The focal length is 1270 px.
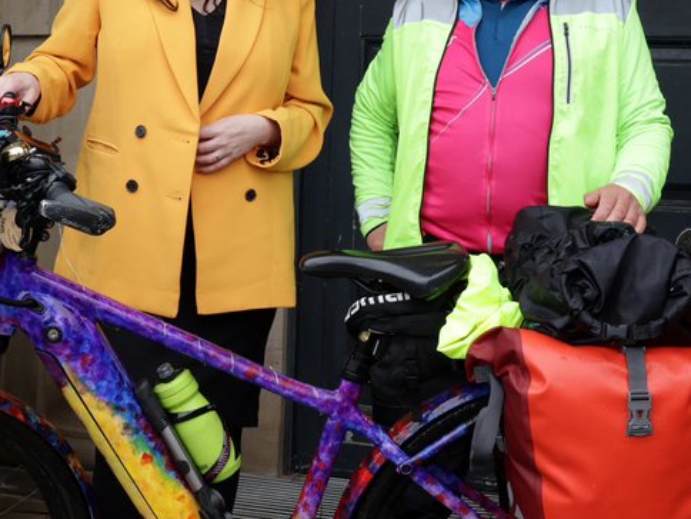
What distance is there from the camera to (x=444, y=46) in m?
2.84

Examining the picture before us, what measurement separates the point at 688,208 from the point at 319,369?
147 cm

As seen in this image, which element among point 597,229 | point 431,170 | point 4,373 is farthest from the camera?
point 4,373

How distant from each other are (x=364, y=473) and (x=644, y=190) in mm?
826

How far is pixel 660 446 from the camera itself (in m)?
2.31

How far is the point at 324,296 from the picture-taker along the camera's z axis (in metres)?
4.83

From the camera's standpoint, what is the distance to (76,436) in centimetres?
455

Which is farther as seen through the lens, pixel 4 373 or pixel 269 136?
pixel 4 373

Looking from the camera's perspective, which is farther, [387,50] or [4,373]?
[4,373]

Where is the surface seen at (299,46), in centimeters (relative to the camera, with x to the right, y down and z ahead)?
(-11, -49, 290)

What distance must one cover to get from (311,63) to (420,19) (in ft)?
0.88

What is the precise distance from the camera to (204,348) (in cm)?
251

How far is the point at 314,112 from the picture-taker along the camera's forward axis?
2907mm

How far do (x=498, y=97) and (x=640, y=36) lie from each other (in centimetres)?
34

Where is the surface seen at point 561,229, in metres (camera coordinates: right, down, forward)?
(0.42, -0.06, 2.50)

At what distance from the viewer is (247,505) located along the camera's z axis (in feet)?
14.6

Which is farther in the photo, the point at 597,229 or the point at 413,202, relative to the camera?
the point at 413,202

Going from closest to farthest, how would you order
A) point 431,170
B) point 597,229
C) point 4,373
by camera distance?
point 597,229
point 431,170
point 4,373

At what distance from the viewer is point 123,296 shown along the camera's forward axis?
8.72 feet

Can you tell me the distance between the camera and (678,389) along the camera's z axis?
7.61 feet

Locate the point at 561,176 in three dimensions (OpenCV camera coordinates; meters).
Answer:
(0.46, -0.18, 2.76)

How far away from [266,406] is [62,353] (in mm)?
2408

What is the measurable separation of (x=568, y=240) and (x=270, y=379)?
0.64 m
